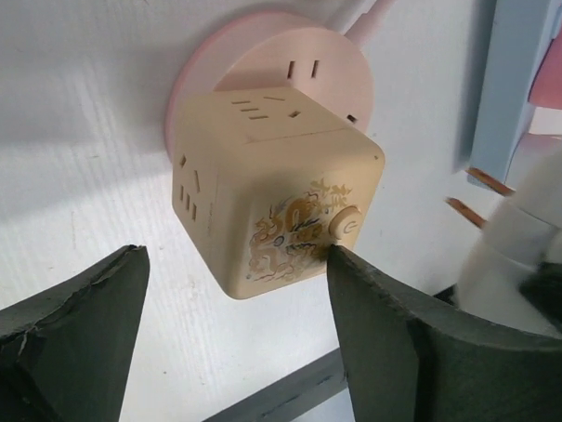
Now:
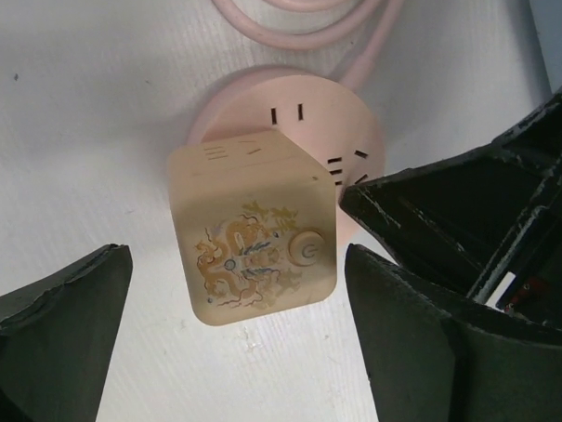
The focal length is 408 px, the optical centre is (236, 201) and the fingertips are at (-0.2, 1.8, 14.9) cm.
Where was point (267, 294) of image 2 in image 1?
[299, 266]
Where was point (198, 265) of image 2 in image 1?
[251, 242]
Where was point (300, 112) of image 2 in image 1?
[314, 68]
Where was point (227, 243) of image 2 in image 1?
[284, 220]
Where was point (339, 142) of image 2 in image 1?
[340, 103]
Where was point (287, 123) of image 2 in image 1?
[301, 78]
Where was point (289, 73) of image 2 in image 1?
[308, 23]
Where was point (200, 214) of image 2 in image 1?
[270, 190]
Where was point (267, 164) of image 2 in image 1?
[324, 135]
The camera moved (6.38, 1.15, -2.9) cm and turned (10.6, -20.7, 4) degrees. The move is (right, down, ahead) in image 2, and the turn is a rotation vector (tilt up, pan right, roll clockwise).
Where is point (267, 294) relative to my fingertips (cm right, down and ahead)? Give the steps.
In image 1: (299, 266)
Lens distortion: small
Without the rotation = (299, 266) rotated by (-10.6, 20.7, -4) degrees = (484, 352)
Disparity in x = 484 - 267 = 217 px
Pixels from centre = 484 - 236 = 248 px
Depth = (focal length · move right - pixels from centre · move ahead) / disparity = (408 · 6.38 - 248 · (-2.9)) / 217 = (2603.04 - (-719.2)) / 217 = 3322.24 / 217 = 15.3 cm
Right of the camera = (x - centre x) · depth / focal length = (267 - 236) · 15.3 / 408 = 1.2 cm
Down from the camera = (y - centre y) · depth / focal length = (294 - 201) · 15.3 / 408 = 3.5 cm
From the fingertips = (right, down, depth) - fingertips = (1.2, 3.5, 15.3) - (-0.2, 1.8, 14.9) = (1.4, 1.7, 0.4) cm
Would the fingertips close on that exact spot? maybe
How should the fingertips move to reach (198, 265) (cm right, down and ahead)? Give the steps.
In image 1: (251, 242)
Lens distortion: small
Without the rotation = (251, 242) rotated by (-10.6, 20.7, -4) degrees = (418, 322)
Disparity in x = 418 - 198 = 220 px
Pixels from centre = 418 - 236 = 182 px
Depth = (focal length · move right - pixels from centre · move ahead) / disparity = (408 · 6.38 - 182 · (-2.9)) / 220 = (2603.04 - (-527.8)) / 220 = 3130.84 / 220 = 14.2 cm
Right of the camera = (x - centre x) · depth / focal length = (198 - 236) · 14.2 / 408 = -1.3 cm
Down from the camera = (y - centre y) · depth / focal length = (265 - 201) · 14.2 / 408 = 2.2 cm
From the fingertips = (right, down, depth) - fingertips = (-1.3, 2.2, 14.2) - (-0.2, 1.8, 14.9) = (-1.1, 0.4, -0.7) cm
Would the fingertips close on that exact spot? yes
